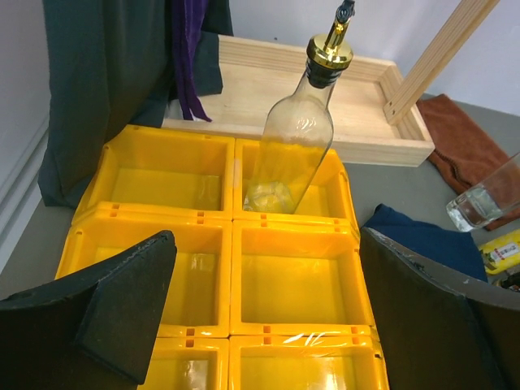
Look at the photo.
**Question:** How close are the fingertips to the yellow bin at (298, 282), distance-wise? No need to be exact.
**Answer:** It's 278 millimeters.

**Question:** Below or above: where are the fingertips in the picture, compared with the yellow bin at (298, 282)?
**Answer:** The fingertips appear above the yellow bin at (298, 282) in the picture.

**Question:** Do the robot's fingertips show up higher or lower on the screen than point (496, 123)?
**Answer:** In the image, the robot's fingertips appear lower than point (496, 123).

